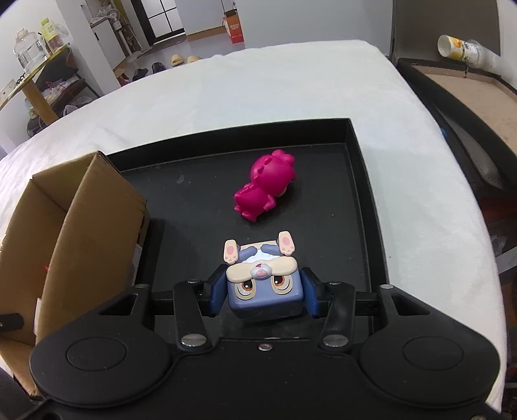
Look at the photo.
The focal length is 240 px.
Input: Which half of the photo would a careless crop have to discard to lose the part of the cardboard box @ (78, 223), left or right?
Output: left
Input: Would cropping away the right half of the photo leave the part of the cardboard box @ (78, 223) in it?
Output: yes
